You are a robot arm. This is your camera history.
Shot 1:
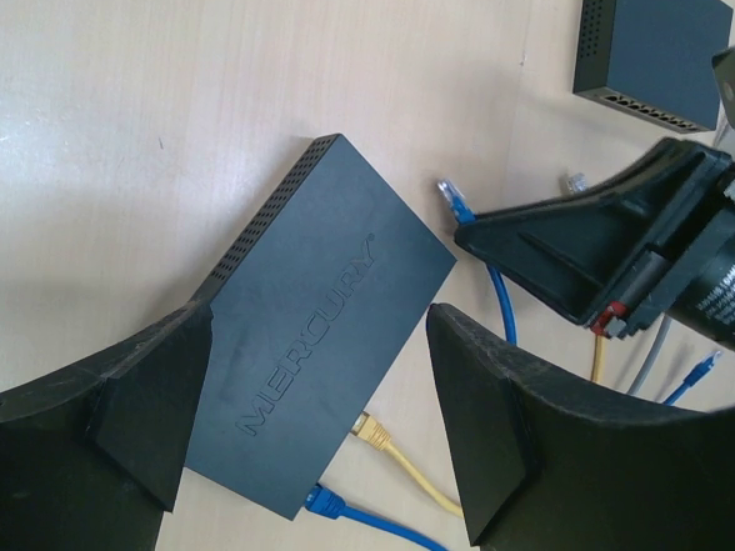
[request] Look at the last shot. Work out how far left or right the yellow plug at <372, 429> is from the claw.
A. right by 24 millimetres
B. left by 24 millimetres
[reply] A. right by 24 millimetres
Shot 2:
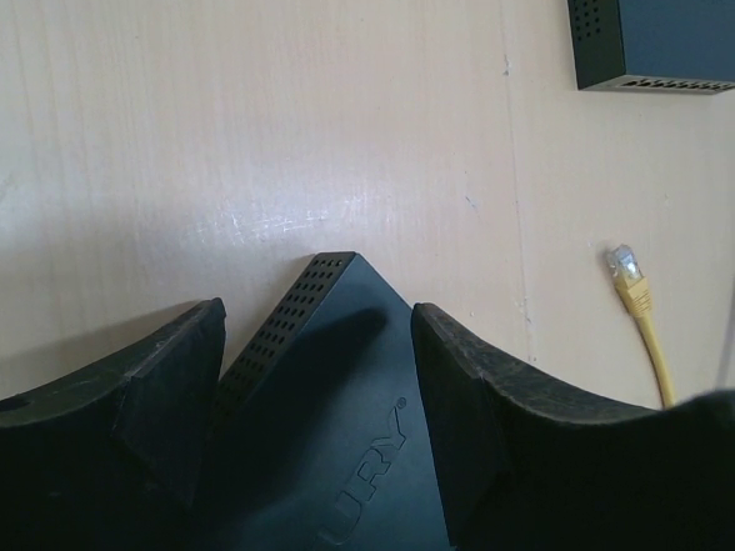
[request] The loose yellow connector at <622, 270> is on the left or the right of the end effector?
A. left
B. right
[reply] B. right
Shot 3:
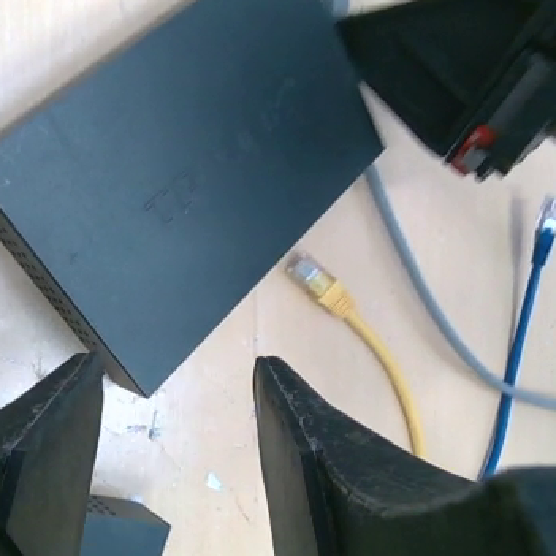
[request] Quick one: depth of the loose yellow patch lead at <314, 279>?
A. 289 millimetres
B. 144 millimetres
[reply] A. 289 millimetres
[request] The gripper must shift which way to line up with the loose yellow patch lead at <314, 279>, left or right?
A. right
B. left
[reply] A. right
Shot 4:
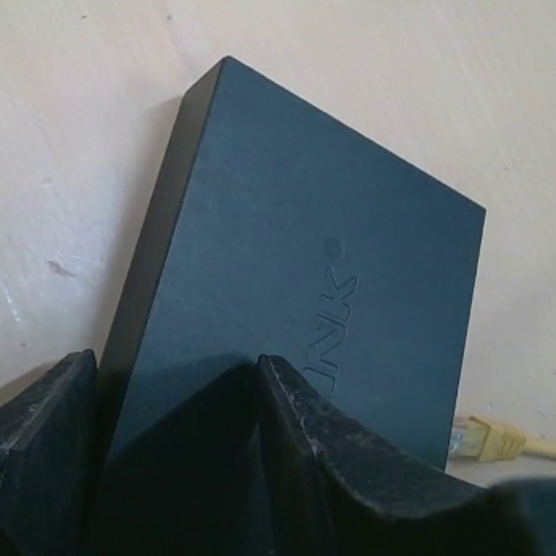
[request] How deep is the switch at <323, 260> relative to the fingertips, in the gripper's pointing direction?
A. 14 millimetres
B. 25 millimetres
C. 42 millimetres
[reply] B. 25 millimetres
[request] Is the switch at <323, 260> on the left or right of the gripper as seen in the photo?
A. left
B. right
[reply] B. right
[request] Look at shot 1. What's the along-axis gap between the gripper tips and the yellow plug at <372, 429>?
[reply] 11 millimetres
